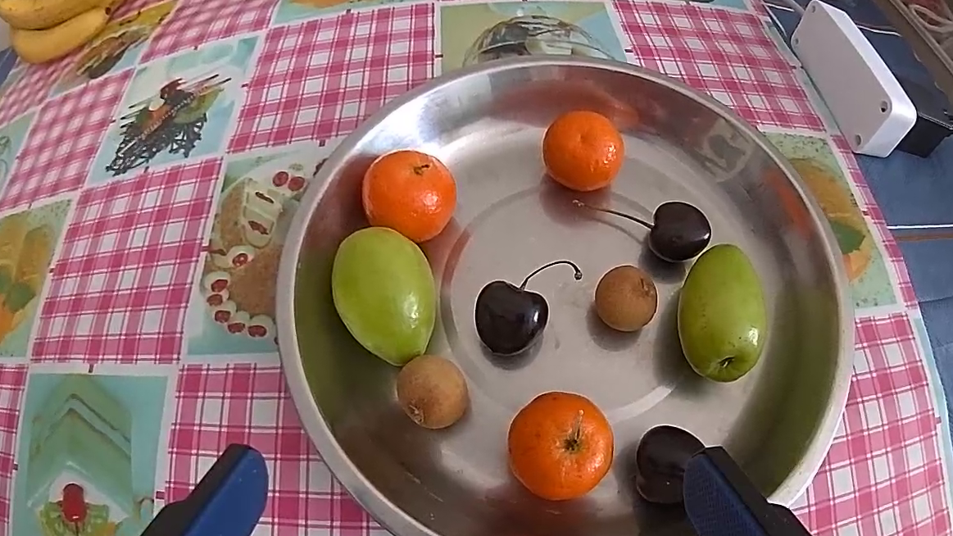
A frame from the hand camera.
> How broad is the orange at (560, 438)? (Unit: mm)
36mm
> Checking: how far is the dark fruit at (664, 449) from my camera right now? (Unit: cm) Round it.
16cm
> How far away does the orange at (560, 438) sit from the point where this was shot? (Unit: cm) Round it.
16cm
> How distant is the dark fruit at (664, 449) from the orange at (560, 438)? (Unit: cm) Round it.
4cm
